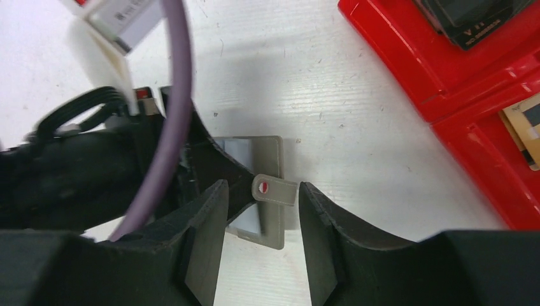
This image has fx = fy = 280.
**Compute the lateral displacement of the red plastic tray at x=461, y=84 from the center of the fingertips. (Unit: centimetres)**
13.4cm to the right

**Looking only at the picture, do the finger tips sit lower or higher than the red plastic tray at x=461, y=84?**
lower

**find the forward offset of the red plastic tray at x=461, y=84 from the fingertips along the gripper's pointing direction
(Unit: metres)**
0.071m

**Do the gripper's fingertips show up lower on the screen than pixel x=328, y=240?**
no

